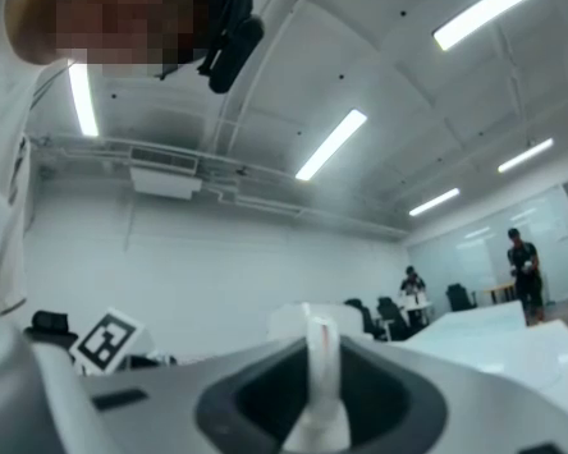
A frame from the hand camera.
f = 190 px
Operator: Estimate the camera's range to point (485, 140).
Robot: Estimated at 2.420 meters.
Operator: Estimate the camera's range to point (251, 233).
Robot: Estimated at 3.528 meters.
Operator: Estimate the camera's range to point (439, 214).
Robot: Estimated at 4.282 meters.
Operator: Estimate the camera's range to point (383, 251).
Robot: Estimated at 4.616 meters.
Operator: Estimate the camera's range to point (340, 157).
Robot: Estimated at 3.556 meters.
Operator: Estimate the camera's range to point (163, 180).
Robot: Estimated at 2.648 meters.
